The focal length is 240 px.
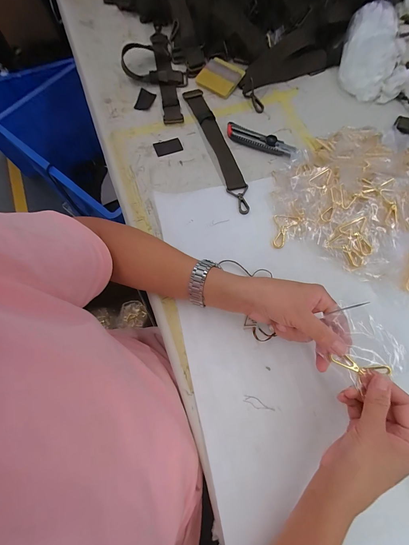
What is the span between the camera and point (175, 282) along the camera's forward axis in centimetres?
35.9

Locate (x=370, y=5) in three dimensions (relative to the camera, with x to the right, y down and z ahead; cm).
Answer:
(36.5, -56.7, 59.1)

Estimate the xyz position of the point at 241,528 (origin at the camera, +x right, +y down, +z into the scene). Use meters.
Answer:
(0.047, 0.327, 0.262)

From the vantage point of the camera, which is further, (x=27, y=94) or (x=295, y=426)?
(x=27, y=94)

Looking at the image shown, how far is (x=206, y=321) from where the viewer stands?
14.54 inches

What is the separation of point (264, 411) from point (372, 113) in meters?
0.675

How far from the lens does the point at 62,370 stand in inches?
7.80

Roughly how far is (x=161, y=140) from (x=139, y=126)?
0.059 m

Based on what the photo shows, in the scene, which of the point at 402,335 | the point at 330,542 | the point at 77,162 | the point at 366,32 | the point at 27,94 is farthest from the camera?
the point at 77,162

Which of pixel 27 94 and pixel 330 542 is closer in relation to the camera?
pixel 330 542

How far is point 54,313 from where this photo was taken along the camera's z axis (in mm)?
219

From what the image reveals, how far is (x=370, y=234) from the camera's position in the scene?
40.2 centimetres

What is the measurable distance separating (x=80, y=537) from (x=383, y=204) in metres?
0.551

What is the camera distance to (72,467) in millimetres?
170

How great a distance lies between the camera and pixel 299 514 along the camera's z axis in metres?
0.232

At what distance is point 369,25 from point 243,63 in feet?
0.874

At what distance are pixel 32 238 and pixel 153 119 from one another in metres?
0.428

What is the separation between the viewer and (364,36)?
0.560m

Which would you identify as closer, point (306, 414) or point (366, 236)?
point (306, 414)

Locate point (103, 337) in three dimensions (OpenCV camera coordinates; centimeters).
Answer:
(-10.7, 7.4, 25.9)

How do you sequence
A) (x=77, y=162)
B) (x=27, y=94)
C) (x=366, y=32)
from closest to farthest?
(x=366, y=32) → (x=27, y=94) → (x=77, y=162)

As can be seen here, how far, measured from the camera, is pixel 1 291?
7.34 inches

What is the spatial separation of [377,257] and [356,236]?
47 millimetres
